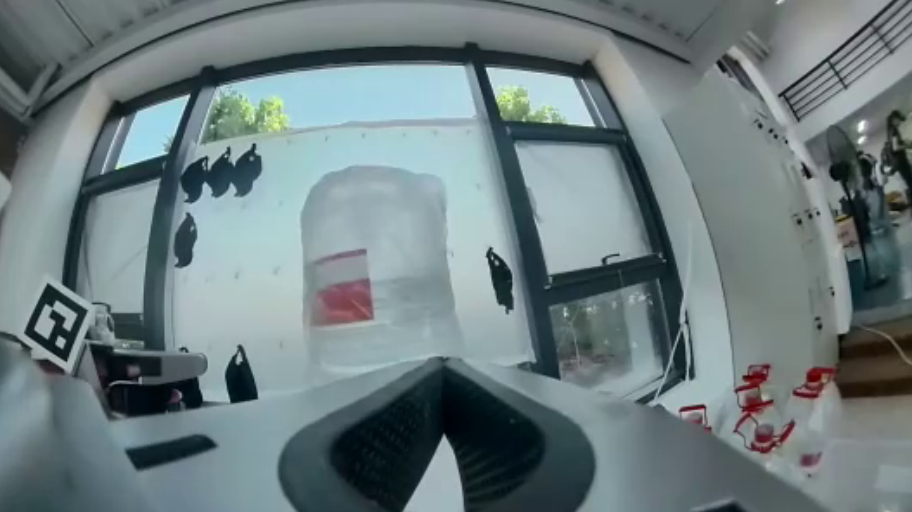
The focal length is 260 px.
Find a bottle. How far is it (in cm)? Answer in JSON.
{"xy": [372, 268], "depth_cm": 35.3}
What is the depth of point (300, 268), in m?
1.055
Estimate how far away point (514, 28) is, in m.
1.380
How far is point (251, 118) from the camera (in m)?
1.247
